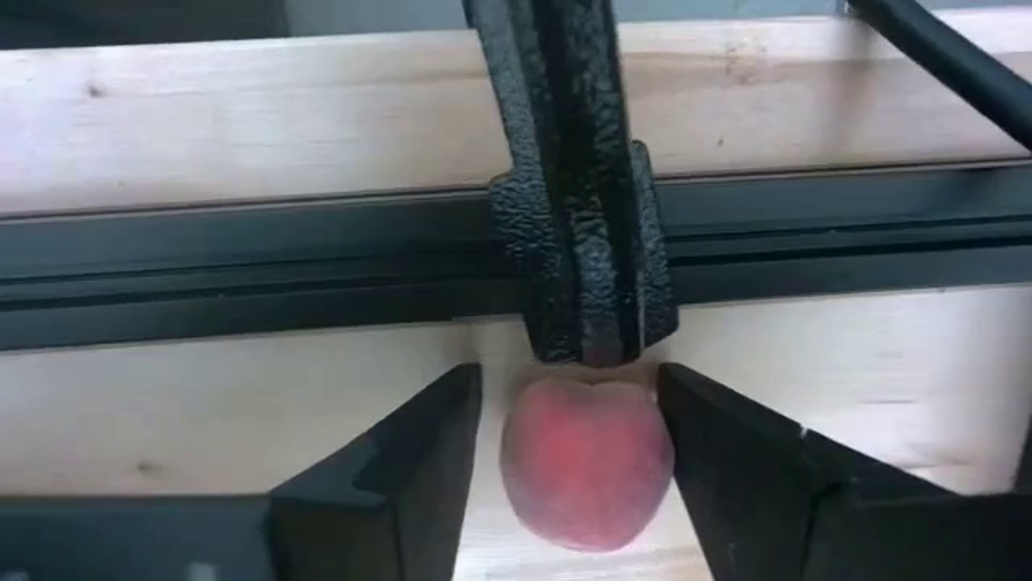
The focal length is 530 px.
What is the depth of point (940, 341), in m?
0.103
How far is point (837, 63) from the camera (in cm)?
8.4
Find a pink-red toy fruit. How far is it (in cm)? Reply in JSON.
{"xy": [587, 462], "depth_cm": 8.6}
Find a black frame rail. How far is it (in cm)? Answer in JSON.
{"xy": [242, 265], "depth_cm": 8.8}
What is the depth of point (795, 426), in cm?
7.5
